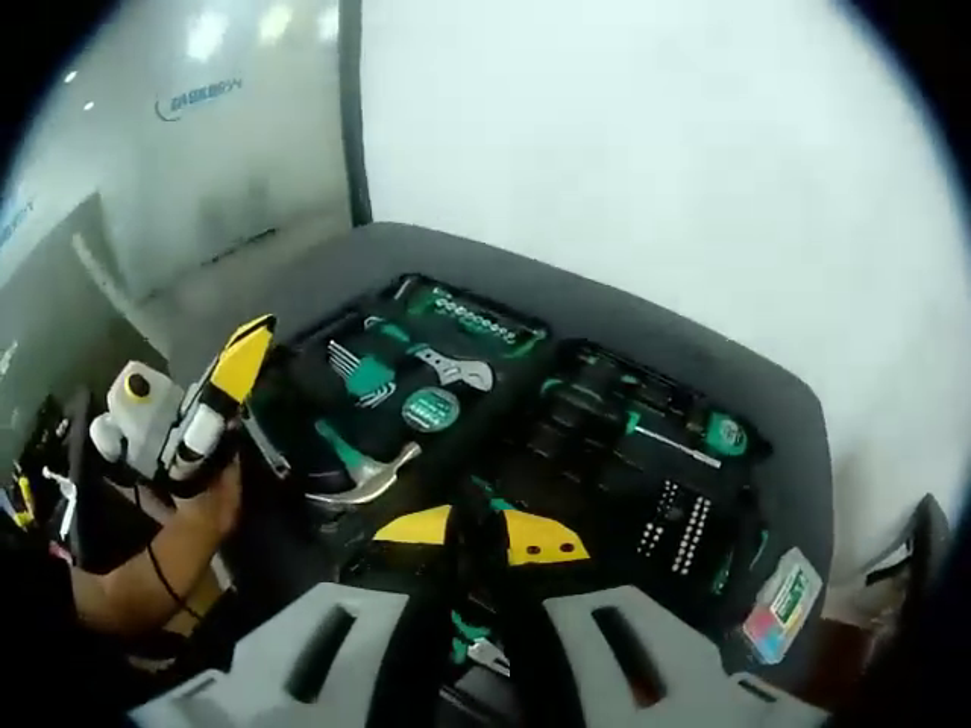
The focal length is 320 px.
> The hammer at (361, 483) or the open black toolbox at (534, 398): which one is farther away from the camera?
That's the open black toolbox.
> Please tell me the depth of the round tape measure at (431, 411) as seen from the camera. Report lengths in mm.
Looks like 295 mm.
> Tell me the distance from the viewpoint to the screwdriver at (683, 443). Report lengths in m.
Estimated at 0.266 m.
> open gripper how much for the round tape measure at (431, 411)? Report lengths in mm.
Roughly 56 mm.
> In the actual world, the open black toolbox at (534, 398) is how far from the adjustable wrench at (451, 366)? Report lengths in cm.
roughly 9.5 cm
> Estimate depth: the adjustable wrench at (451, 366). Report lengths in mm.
Roughly 344 mm from the viewpoint.
